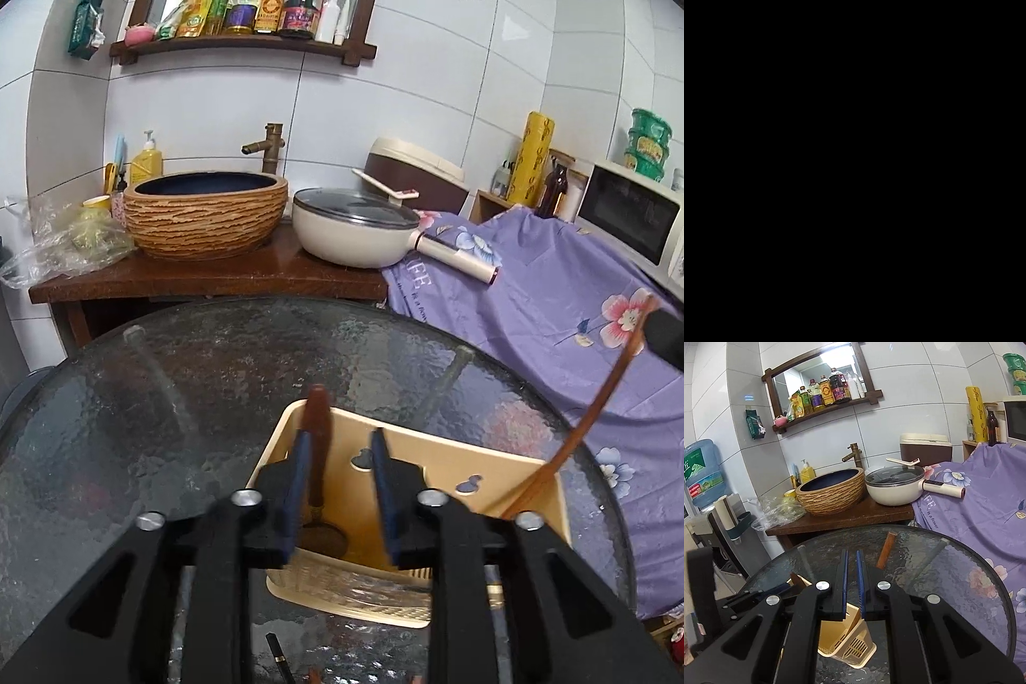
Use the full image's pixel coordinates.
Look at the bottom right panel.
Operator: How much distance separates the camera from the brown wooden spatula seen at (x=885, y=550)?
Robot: roughly 13.6 centimeters
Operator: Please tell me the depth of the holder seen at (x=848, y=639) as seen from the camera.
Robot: roughly 13.6 centimeters
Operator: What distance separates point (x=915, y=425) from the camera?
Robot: roughly 87.4 centimeters
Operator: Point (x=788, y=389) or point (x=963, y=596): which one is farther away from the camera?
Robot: point (x=788, y=389)
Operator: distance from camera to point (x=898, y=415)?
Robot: roughly 85.9 centimeters
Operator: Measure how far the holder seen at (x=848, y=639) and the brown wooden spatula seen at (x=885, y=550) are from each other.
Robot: roughly 11.0 centimeters
